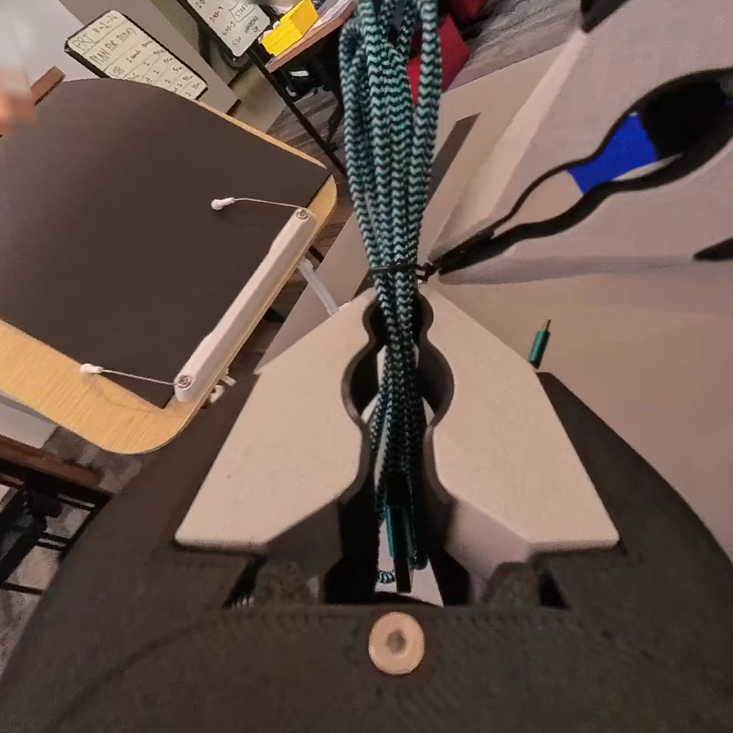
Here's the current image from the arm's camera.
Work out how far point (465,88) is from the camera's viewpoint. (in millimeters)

~772 mm

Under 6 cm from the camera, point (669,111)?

nope

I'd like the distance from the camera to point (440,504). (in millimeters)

~71 mm

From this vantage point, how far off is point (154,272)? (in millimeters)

~430 mm

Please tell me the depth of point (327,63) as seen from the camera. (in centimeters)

~229.8 cm

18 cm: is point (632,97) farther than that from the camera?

nope

